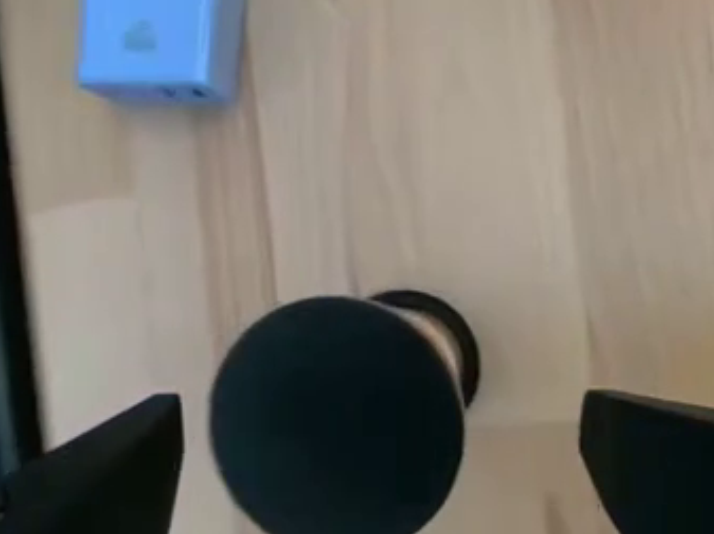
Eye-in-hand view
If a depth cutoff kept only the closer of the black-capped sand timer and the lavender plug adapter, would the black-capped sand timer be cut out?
No.
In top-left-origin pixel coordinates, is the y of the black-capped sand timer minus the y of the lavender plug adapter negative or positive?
Positive.
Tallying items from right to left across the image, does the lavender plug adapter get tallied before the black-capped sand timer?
No.
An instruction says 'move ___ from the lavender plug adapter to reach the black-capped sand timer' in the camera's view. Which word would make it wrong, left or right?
Left.
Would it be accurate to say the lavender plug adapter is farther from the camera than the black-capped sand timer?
Yes.
